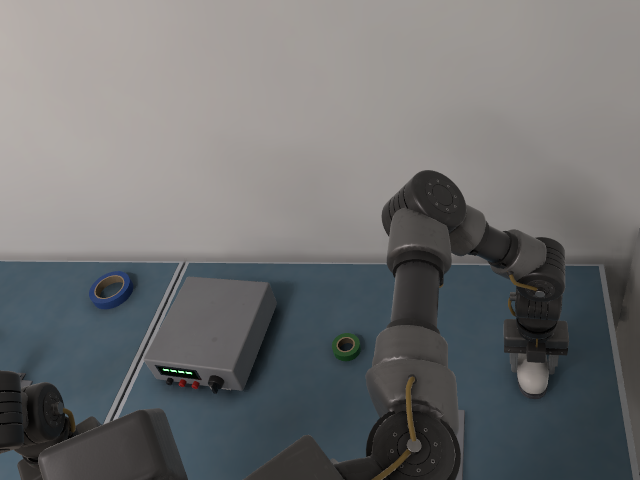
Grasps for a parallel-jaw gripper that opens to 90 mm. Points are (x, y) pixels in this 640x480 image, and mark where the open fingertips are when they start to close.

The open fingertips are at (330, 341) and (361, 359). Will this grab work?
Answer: Yes

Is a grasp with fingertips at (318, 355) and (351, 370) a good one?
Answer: No

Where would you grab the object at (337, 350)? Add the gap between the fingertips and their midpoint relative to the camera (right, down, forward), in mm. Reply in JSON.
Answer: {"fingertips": [[328, 354], [365, 343]], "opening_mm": 83, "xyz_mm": [60, 241, 1345]}

